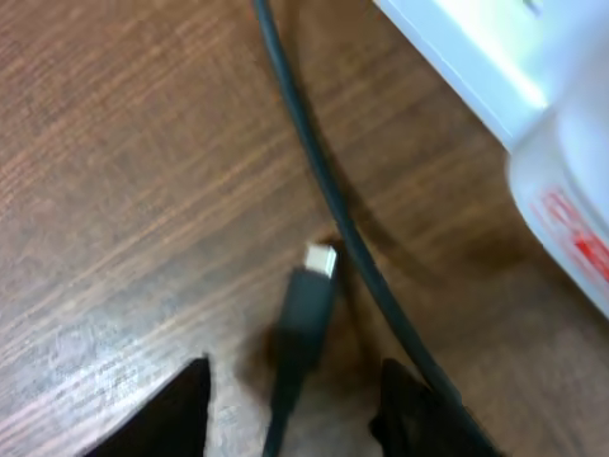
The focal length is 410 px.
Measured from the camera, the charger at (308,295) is 0.099 metres away.
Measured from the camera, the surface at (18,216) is 0.124 metres away.
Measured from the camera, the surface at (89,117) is 0.120 metres away.
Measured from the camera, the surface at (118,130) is 0.118 metres away.
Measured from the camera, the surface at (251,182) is 0.109 metres away.
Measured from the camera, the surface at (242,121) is 0.110 metres away.
